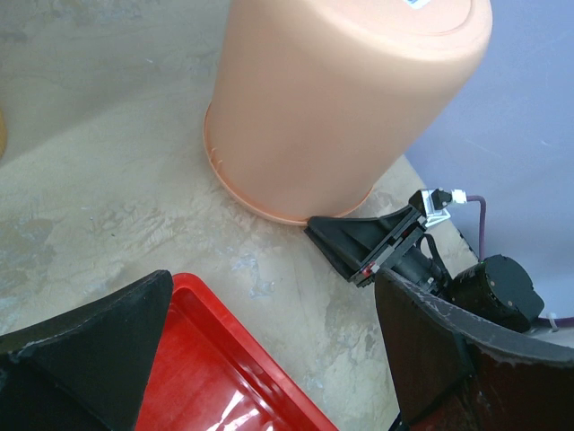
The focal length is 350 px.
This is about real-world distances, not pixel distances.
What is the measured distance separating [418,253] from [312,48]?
0.792 ft

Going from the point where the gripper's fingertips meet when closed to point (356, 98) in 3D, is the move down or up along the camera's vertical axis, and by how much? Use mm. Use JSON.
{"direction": "up", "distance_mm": 110}

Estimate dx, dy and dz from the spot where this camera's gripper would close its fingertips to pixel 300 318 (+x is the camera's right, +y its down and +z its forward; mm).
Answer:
(19, 98, 284)

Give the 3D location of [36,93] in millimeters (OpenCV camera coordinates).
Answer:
(-272, -133, 367)

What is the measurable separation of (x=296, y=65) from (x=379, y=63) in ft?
0.184

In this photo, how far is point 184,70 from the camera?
455 millimetres

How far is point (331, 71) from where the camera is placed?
0.232 metres

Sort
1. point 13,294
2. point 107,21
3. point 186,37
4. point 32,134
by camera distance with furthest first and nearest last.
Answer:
point 186,37, point 107,21, point 32,134, point 13,294

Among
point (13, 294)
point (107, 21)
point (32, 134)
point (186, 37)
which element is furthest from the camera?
point (186, 37)

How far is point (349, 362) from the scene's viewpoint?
44.5cm

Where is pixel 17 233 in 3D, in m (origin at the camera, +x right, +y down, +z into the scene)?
(-0.259, 0.014, 0.326)

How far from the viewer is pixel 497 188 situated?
0.567 m

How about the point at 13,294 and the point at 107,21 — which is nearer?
the point at 13,294

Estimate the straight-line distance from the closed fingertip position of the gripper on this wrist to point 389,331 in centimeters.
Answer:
5.2

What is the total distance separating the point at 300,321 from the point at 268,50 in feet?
1.015

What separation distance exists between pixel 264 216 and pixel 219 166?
0.254ft

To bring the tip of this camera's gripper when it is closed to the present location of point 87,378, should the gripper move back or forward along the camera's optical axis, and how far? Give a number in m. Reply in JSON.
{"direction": "back", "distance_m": 0.063}

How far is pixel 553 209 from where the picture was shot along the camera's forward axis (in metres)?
0.527

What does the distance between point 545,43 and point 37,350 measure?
573 mm

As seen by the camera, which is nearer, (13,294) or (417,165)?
(13,294)

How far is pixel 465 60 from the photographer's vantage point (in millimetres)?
242

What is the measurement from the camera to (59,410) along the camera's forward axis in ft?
0.248

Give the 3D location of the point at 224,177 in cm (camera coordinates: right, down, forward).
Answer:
(-7.6, -4.7, 39.7)

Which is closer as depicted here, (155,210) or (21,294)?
(21,294)

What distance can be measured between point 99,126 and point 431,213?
1.284 ft

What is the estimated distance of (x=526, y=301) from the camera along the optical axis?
1.047ft

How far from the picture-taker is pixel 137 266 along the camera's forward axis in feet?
1.199
